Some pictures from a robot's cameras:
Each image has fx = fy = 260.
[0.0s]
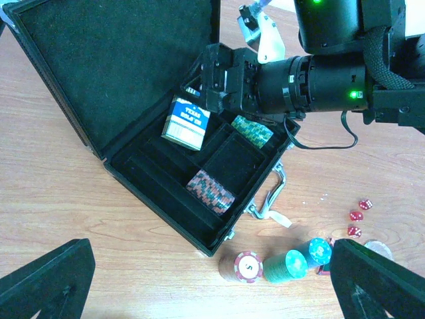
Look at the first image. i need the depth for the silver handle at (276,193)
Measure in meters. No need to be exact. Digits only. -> 0.46
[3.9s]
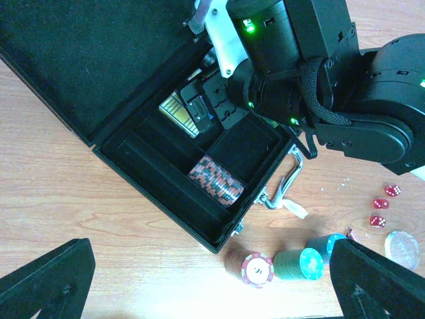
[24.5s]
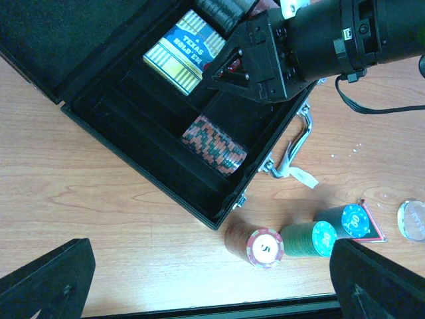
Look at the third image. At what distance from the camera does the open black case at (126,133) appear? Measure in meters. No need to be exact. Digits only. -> 0.29
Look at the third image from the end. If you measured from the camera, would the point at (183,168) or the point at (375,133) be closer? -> point at (183,168)
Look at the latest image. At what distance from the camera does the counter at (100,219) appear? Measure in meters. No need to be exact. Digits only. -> 0.28
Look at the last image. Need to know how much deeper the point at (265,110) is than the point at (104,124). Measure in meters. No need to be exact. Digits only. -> 0.06
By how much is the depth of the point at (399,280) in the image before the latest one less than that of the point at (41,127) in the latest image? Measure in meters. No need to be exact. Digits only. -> 0.22
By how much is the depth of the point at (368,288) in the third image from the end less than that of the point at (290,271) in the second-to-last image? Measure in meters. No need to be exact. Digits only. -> 0.26
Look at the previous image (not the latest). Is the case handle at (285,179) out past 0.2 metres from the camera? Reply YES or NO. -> YES
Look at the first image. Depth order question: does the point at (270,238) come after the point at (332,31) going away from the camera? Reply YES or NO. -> YES
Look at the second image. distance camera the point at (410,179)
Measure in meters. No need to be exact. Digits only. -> 0.47
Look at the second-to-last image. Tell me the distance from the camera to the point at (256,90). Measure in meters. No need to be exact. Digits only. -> 0.24
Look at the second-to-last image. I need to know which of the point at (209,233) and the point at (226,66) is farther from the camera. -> point at (209,233)
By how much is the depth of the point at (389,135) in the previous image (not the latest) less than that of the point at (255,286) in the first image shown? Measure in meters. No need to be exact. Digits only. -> 0.24
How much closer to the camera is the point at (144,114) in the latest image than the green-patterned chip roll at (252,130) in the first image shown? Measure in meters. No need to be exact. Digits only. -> 0.16
